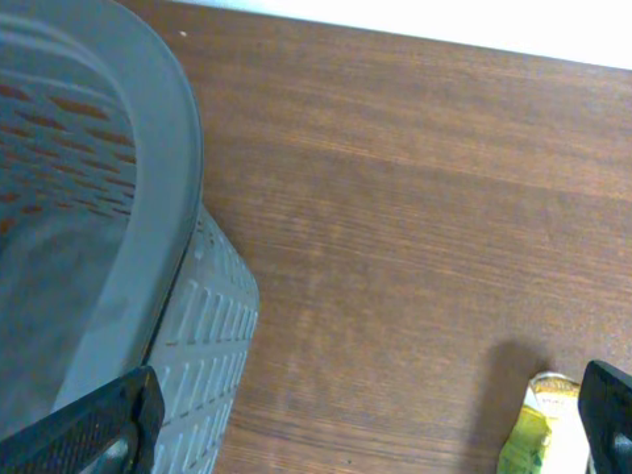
The distance separating the grey basket near (x=70, y=198) from the fingertips is 15 inches.
